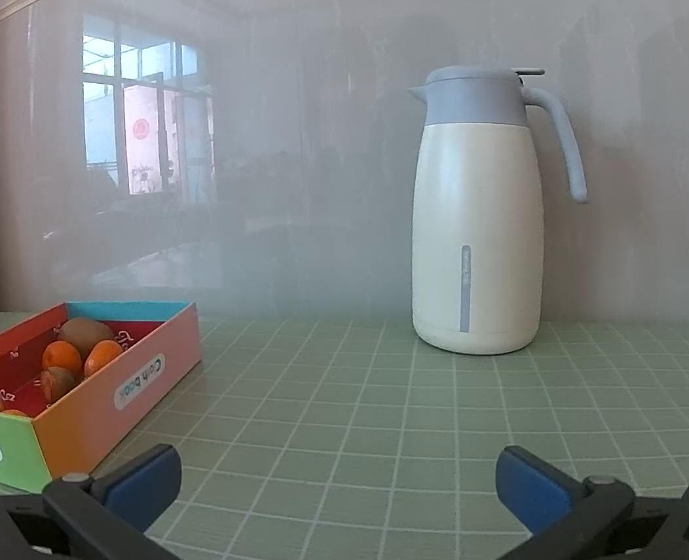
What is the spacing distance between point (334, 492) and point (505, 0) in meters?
0.527

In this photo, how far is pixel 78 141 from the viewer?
2.051 feet

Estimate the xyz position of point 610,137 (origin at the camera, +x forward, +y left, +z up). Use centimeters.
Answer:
(48.2, -29.8, 16.9)

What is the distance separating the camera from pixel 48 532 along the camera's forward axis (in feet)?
0.232

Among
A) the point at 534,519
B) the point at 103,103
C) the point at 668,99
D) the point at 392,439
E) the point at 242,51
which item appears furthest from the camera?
the point at 103,103

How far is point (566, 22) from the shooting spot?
46.4 cm

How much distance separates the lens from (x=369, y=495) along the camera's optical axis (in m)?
0.252

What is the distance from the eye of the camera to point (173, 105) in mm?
585

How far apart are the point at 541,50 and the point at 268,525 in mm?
531

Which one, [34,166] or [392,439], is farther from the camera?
[34,166]

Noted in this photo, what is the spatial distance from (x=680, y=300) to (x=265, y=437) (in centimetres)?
50.4

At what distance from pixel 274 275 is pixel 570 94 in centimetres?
41.3

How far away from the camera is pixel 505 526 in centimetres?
21.8

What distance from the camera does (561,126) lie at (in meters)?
0.397

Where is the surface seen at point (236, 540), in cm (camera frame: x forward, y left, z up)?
(21.7, 5.4, -12.9)

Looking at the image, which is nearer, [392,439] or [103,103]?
[392,439]

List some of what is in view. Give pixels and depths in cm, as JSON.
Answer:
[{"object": "white jug", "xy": [476, 218], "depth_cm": 41.1}]

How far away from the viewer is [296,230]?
585 millimetres
